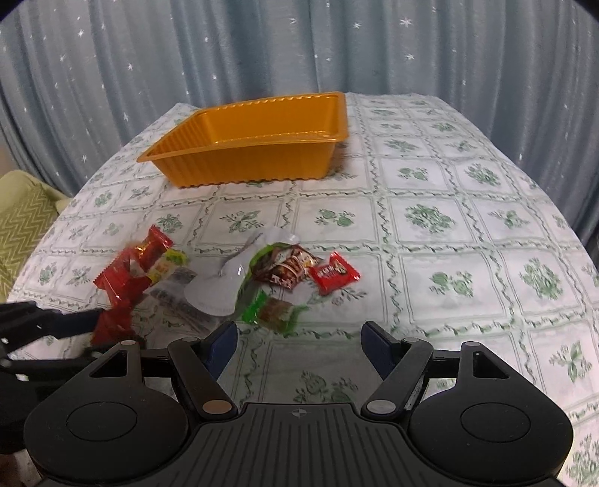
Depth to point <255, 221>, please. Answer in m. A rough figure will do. 0.30m
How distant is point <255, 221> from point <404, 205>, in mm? 162mm
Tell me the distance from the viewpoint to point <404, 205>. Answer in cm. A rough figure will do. 28cm
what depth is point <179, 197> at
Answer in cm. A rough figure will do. 36cm
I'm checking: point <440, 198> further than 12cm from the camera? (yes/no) yes
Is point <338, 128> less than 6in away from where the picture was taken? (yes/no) no
